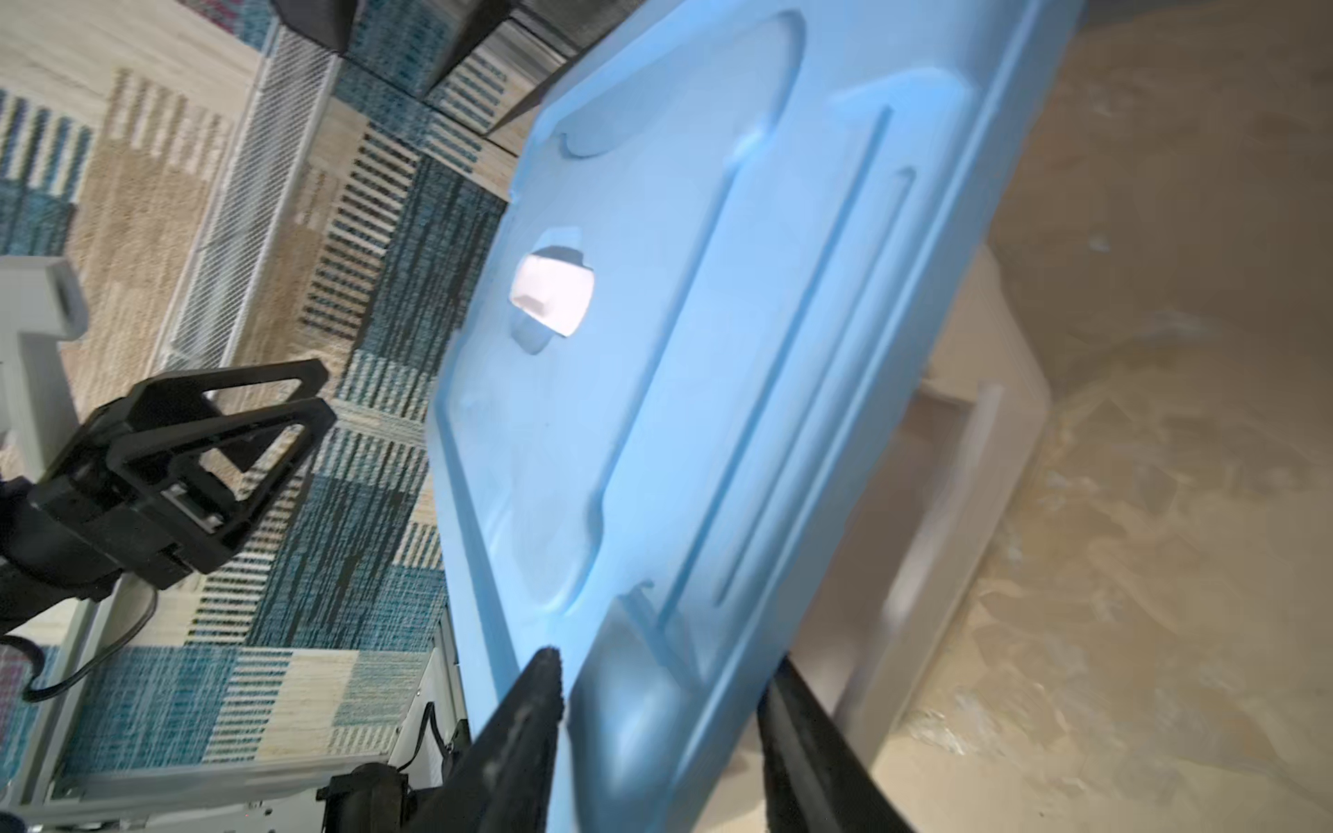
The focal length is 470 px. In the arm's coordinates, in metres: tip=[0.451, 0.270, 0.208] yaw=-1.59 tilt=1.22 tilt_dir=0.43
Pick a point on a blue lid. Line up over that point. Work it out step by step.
Blue lid: pixel (770, 154)
Spot straight below the gripper: (654, 678)
Offset right in the picture ≈ 0.050 m
Offset up in the picture ≈ 0.097 m
Picture right, in the arm's axes = (cos(yaw), sin(yaw)) = (cos(-1.59), sin(-1.59)) = (-0.019, -1.000)
Picture up, in the arm's axes = (-sin(yaw), cos(yaw)) = (1.000, -0.019)
Move = offset right · picture right + offset up · picture up = 0.050 · (-0.019, -1.000) + 0.097 · (1.000, -0.019) = (0.096, -0.052) m
Goal = tip + move = (0.451, 0.270) + (0.096, -0.052) = (0.547, 0.218) m
Distance to move = √(0.096² + (-0.052)²) = 0.109 m
Lined up already (within 0.02 m)? 0.109 ≥ 0.02, so no
